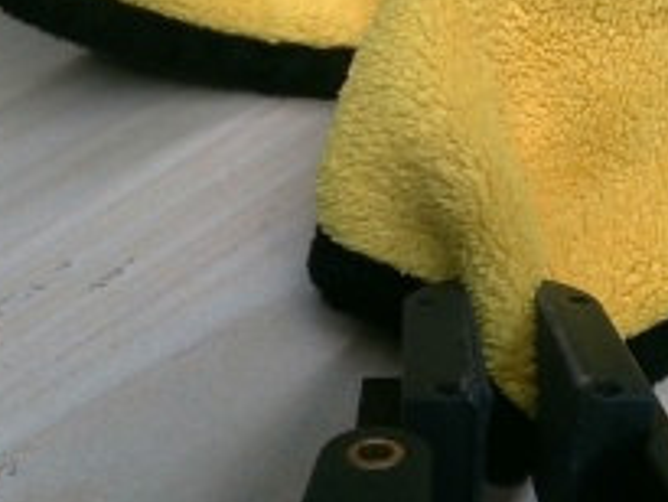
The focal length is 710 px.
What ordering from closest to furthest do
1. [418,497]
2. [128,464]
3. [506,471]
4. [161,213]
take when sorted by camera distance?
[418,497]
[506,471]
[128,464]
[161,213]

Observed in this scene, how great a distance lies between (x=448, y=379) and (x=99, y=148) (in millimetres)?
90

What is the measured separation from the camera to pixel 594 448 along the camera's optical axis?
70mm

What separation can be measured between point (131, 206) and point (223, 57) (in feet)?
0.107

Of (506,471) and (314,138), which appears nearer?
(506,471)

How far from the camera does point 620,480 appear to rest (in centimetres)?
7.0

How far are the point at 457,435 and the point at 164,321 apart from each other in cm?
6.4

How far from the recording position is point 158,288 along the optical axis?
12.4 cm

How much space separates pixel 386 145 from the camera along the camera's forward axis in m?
0.094

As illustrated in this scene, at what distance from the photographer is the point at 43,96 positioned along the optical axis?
0.473ft

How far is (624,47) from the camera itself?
0.101 m

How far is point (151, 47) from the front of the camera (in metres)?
0.131

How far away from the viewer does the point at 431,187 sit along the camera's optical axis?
9.2 centimetres

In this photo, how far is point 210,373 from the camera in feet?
0.381

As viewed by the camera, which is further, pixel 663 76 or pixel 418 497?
pixel 663 76

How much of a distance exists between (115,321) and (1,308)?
18 mm

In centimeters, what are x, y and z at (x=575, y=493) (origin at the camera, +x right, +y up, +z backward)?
(2.6, -2.6, -7.2)

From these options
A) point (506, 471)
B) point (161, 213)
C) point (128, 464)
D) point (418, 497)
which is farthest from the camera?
point (161, 213)

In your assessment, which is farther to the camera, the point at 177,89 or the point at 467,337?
the point at 177,89

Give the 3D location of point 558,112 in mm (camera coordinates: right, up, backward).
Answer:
(33, 20, -101)

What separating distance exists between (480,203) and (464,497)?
37 mm

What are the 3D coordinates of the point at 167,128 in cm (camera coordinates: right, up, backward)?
(-3.0, 2.3, -13.9)
